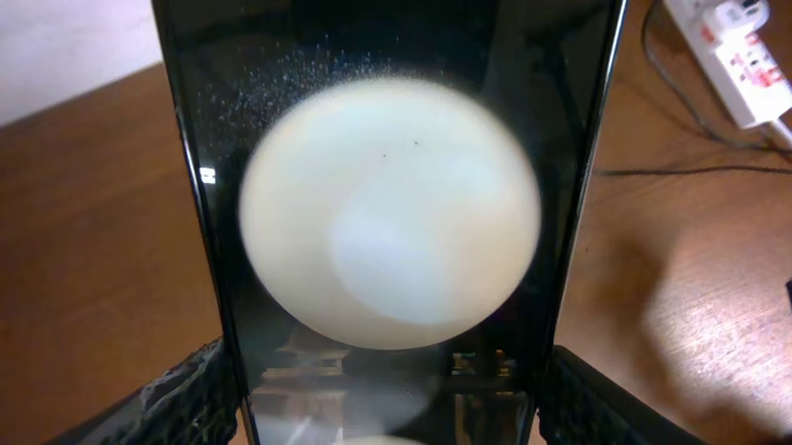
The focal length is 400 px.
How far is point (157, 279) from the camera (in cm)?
48.0
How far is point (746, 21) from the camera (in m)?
0.464
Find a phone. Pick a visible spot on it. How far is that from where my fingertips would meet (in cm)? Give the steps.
Where the fingertips would meet: pixel (392, 365), depth ≈ 9.5 cm
Phone: pixel (390, 223), depth ≈ 7.4 cm
Ahead = object depth − fingertip depth = 7.4 − 9.5 = -2.1 cm
Right of the fingertips ≈ 0.0 cm
Down from the fingertips ≈ -3.4 cm
Total distance = √(ahead² + right² + down²) = √((-2.1)² + 0.0² + (-3.4)²) = 4.0 cm
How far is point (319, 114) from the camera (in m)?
0.068
